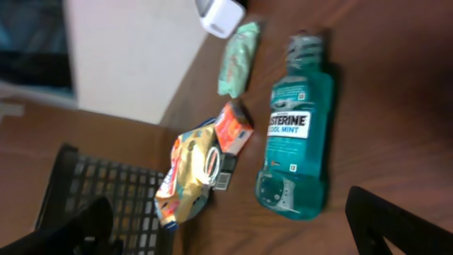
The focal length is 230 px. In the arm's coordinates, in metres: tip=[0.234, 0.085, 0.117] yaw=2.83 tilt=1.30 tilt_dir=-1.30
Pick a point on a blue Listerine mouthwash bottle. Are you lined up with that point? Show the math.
Blue Listerine mouthwash bottle: at (290, 188)
Spot straight below the gripper: (401, 227)
Offset right in the image ≈ -0.064 m
Offset up in the image ≈ 0.034 m
Image right, in the arm's axes = (cos(yaw), sin(yaw)) = (cos(2.83), sin(2.83)) = (-0.952, 0.307)
Image up, in the arm's axes = (-sin(yaw), cos(yaw)) = (-0.307, -0.952)
Move = offset right · image right + offset up · image up = -0.064 · (-0.952, 0.307) + 0.034 · (-0.307, -0.952) = (0.050, -0.052) m
New position = tip + move = (0.234, 0.085) + (0.050, -0.052) = (0.284, 0.033) m
Length of the move = √(0.050² + (-0.052)²) = 0.072 m
Lined up (within 0.02 m)? 0.072 ≥ 0.02, so no
